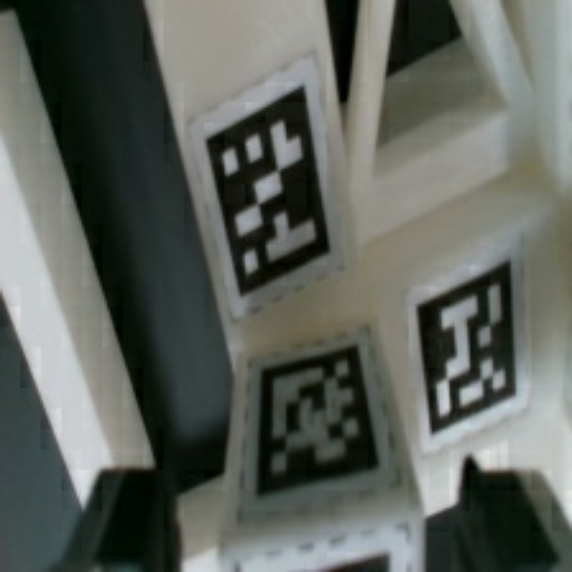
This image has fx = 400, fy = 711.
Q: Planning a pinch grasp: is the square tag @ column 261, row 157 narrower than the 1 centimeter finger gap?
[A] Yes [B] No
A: [B]
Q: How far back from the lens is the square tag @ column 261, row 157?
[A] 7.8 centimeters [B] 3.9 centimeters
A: [A]
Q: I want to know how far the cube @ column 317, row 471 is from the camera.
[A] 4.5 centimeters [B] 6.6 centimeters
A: [B]
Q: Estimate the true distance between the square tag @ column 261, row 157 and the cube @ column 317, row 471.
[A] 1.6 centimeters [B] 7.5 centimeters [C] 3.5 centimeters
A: [C]
